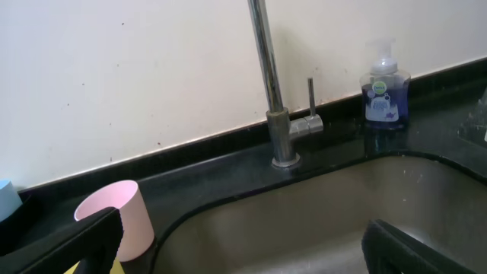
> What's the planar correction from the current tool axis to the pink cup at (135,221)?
Left 14.0 centimeters, down 16.8 centimeters
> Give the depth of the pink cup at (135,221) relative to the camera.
31.9 centimeters
